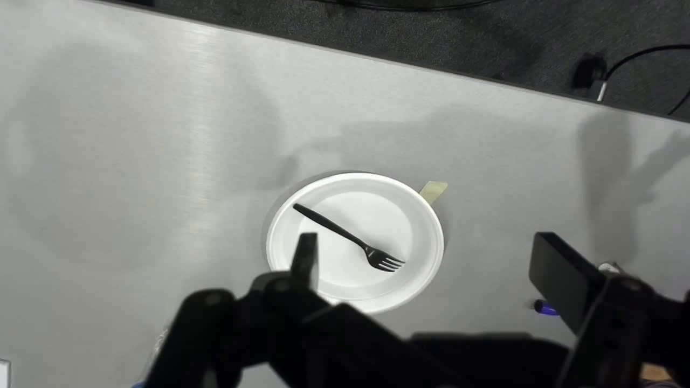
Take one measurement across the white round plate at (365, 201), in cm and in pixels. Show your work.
Real size: about 21.6 cm
Opposite edges: (287, 199), (431, 277)
Size in the image = sqrt((431 - 287)^2 + (277 - 199)^2) = 164 px
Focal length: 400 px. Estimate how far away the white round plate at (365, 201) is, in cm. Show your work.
Distance = focal length * real size / size in the image = 400 * 21.6 / 164 = 52.7 cm
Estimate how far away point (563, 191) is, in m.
0.494
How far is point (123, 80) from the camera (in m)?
0.429
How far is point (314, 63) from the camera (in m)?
0.422
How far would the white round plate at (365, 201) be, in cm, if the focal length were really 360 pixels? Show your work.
Distance = focal length * real size / size in the image = 360 * 21.6 / 164 = 47.4 cm
